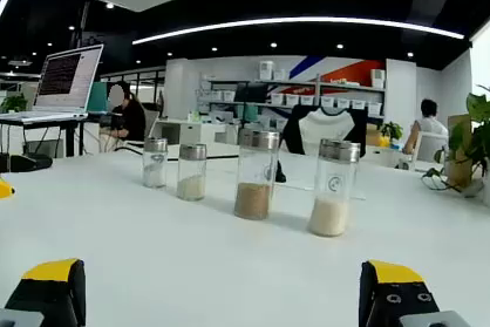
Q1. Is the laptop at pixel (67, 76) positioned on the right or on the left of the seasoning bottle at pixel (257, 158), as seen in the image?
[A] left
[B] right
A1. A

Q2. Relative to the camera, is the seasoning bottle closer or farther than the laptop?
[A] closer
[B] farther
A2. A

Q3. Is the seasoning bottle narrow enough to fit between fingers that open to 20 millimetres?
[A] No
[B] Yes
A3. A

